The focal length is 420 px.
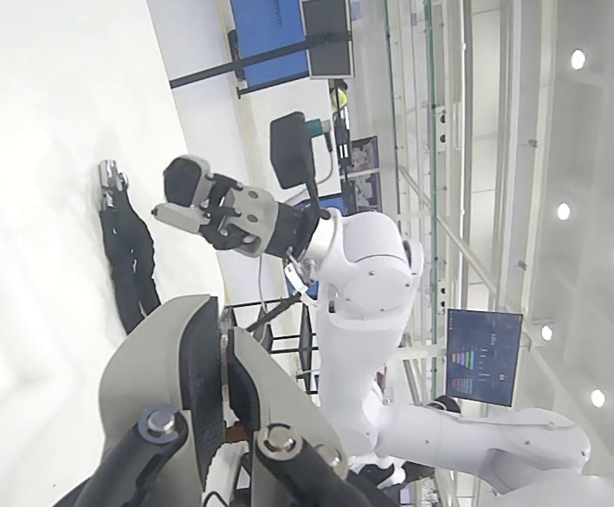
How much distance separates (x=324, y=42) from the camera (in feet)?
7.783

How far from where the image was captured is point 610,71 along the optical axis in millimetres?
4149

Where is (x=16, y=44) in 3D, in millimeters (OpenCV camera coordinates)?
(-239, -179, 327)

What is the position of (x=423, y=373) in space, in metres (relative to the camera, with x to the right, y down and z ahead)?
(1.408, 1.444, 5.219)

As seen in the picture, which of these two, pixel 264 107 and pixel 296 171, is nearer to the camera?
pixel 296 171

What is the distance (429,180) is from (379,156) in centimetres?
67.2

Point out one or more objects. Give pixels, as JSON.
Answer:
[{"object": "key", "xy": [223, 374]}]

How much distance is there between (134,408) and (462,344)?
376.3 cm

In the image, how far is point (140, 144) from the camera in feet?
1.799

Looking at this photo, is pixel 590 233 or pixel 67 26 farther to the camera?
pixel 590 233

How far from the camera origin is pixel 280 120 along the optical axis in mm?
391

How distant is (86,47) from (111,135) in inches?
3.64

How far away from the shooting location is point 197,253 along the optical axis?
693 mm

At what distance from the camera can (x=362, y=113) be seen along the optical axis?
529.8cm

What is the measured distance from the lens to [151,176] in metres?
0.566

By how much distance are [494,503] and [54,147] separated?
0.649 meters

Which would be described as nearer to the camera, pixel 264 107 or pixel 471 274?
pixel 264 107

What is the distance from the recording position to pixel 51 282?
316 mm
